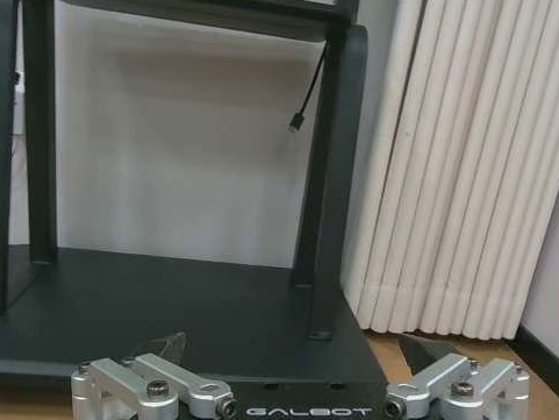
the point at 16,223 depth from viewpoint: 989 mm
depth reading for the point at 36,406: 625 mm
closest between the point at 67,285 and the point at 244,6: The point at 244,6
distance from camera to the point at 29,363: 588 mm
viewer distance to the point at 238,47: 930 mm
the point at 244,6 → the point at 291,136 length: 368 mm
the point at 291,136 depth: 981 mm
